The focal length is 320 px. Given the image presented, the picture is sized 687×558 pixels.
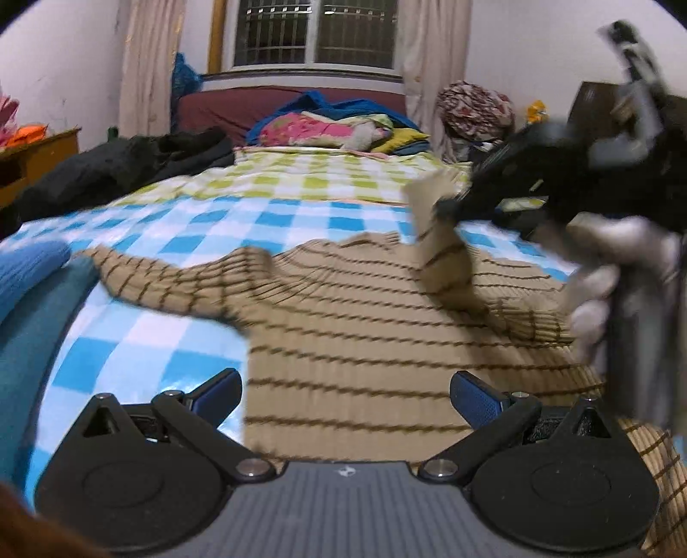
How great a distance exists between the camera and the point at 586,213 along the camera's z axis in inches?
6.93

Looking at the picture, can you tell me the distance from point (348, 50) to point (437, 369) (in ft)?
8.221

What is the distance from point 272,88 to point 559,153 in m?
2.154

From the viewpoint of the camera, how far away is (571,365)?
0.830 ft

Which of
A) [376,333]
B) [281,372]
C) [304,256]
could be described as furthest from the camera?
[304,256]

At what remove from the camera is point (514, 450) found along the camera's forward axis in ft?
0.200

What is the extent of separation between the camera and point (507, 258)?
1.442ft

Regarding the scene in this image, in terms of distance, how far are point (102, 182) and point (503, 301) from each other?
33.26 inches

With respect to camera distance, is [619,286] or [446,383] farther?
[446,383]

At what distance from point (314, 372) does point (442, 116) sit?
83.46 inches

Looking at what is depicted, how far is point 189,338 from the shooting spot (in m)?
0.251

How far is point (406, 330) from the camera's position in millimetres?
277

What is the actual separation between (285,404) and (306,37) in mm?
2598

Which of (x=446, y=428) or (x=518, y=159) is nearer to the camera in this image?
(x=518, y=159)

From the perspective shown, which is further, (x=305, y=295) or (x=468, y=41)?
(x=468, y=41)

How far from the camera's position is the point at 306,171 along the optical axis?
808mm

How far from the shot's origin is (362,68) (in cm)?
185.9

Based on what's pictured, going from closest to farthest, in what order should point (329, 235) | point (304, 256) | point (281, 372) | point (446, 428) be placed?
1. point (446, 428)
2. point (281, 372)
3. point (304, 256)
4. point (329, 235)

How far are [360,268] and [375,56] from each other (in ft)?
7.756

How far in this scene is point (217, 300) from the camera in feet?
0.891

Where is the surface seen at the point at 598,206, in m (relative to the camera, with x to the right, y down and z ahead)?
(0.175, -0.063, 0.164)

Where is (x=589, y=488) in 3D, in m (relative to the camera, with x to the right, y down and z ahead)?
(0.050, 0.039, 0.042)

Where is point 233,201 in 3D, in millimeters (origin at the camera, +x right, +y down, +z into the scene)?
(-218, -186, 572)
